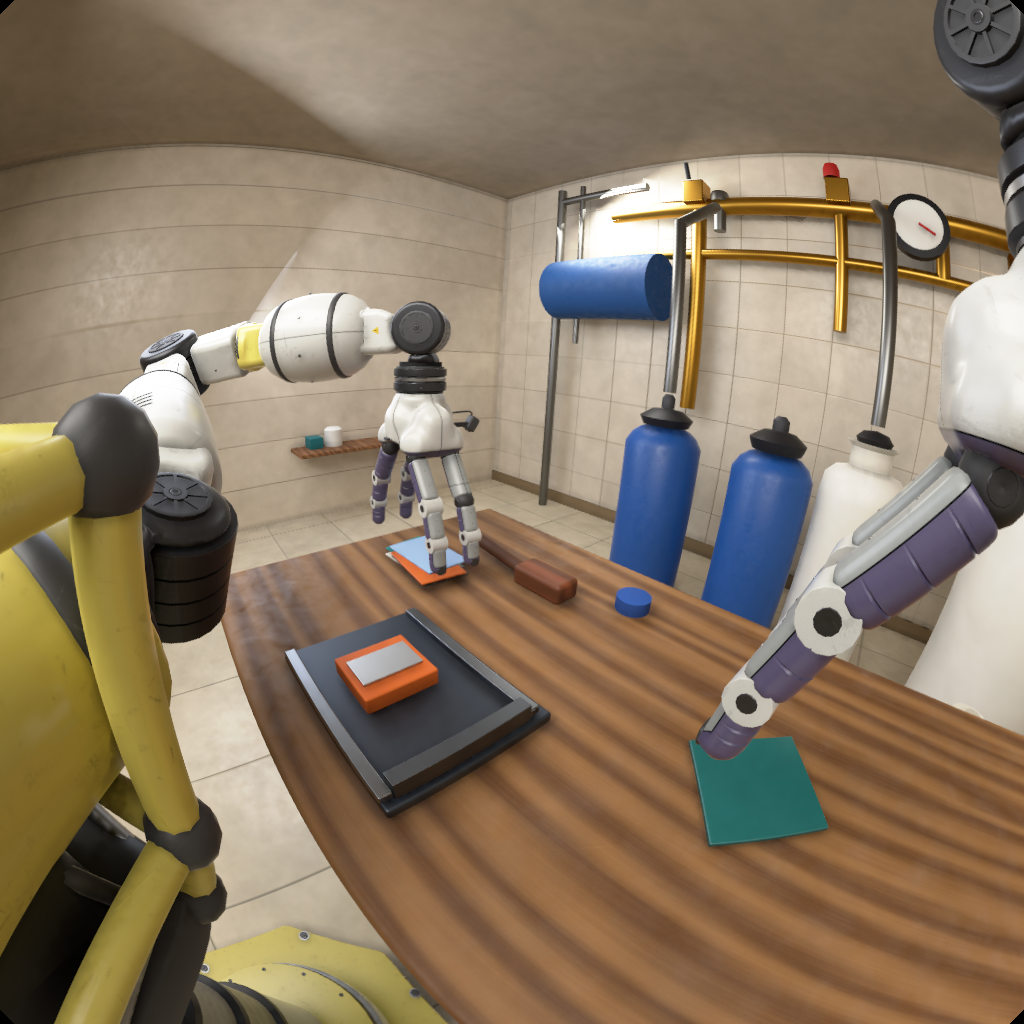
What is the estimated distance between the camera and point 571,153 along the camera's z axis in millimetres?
2239

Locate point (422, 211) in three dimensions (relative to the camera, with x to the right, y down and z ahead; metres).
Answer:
(-0.707, -2.374, 2.777)

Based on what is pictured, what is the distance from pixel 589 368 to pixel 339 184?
7.705ft

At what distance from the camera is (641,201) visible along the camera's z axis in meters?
2.39

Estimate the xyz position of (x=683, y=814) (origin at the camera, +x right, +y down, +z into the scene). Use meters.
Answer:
(0.154, 0.272, 0.299)

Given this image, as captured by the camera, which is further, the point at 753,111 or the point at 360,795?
the point at 753,111

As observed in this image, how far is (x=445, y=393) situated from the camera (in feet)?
11.50

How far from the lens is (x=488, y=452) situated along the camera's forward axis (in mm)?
4033

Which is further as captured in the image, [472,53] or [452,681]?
[472,53]

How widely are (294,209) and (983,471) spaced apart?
332.0 cm

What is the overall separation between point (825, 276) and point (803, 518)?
1438 millimetres

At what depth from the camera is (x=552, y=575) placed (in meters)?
0.66

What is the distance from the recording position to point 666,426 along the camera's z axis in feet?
6.44

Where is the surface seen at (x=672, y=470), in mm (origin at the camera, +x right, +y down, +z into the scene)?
(766, -198, 1953)

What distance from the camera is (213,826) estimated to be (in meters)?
0.17

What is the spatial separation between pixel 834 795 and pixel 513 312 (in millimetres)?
3848

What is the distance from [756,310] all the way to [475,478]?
2785mm

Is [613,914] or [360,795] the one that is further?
[360,795]

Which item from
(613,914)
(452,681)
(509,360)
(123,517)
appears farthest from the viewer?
(509,360)

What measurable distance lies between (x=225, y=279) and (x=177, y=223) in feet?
1.78

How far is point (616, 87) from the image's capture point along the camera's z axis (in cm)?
138.5

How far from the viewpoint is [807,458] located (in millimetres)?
2069

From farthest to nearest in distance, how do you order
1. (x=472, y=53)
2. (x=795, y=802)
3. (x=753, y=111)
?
(x=753, y=111), (x=472, y=53), (x=795, y=802)
